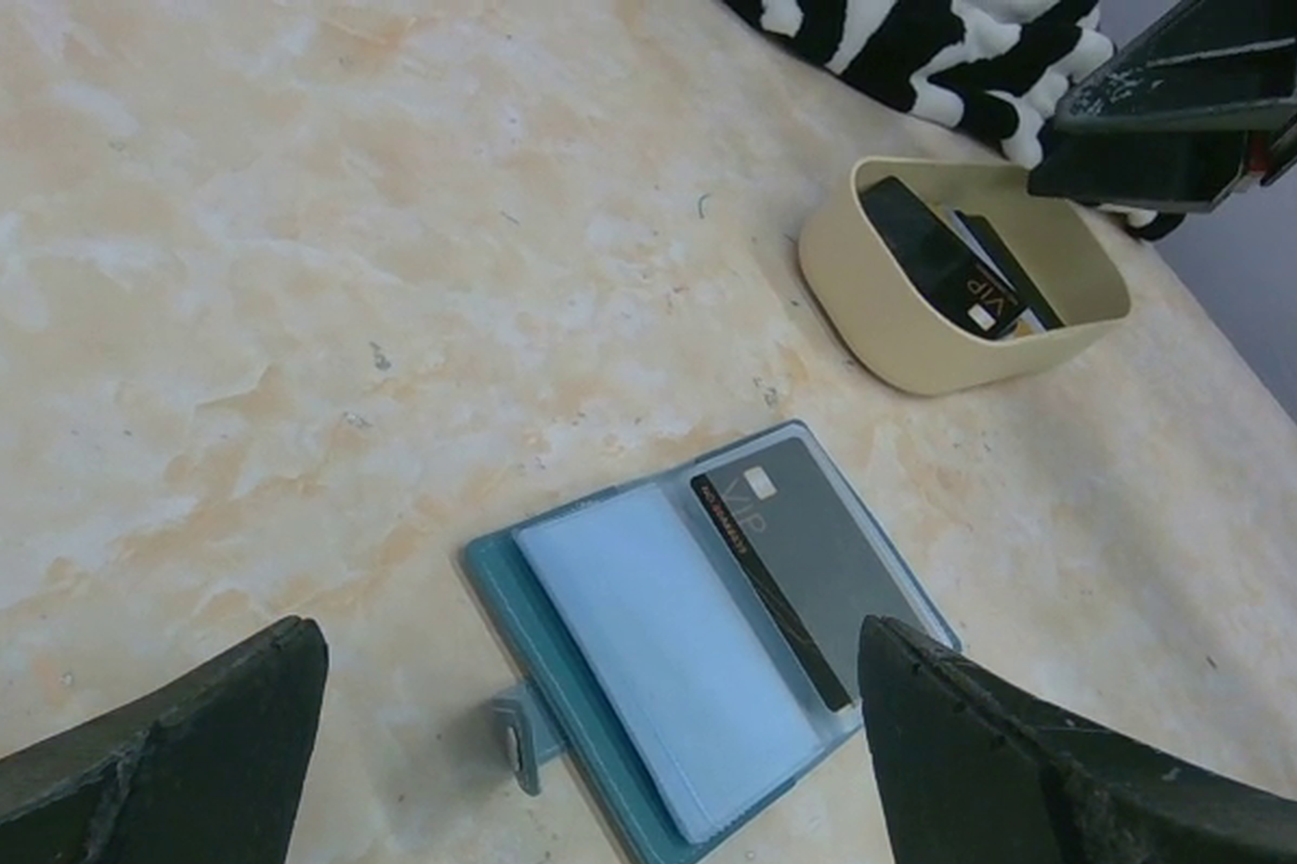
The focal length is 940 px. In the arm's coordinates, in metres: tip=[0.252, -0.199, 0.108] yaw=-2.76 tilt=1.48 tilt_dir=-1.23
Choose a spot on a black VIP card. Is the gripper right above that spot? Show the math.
Black VIP card: at (823, 583)
Going straight down, the gripper lands at: (409, 811)
Gap right in the picture: about 0.124 m
Gap up in the picture: about 0.086 m
Picture right, in the arm's axes = (cos(yaw), sin(yaw)) = (cos(-2.76), sin(-2.76)) = (-0.928, -0.372)
Picture up, in the arm's axes = (-sin(yaw), cos(yaw)) = (0.372, -0.928)
Move = gap right * picture right + gap up * picture up = 0.124 * (-0.928, -0.372) + 0.086 * (0.372, -0.928) = (-0.083, -0.126) m
Goal = tip + move = (0.252, -0.199) + (-0.083, -0.126) = (0.169, -0.325) m
Distance to move = sqrt((-0.083)^2 + (-0.126)^2) = 0.151 m
Lined up (within 0.02 m)? 0.151 >= 0.02, so no
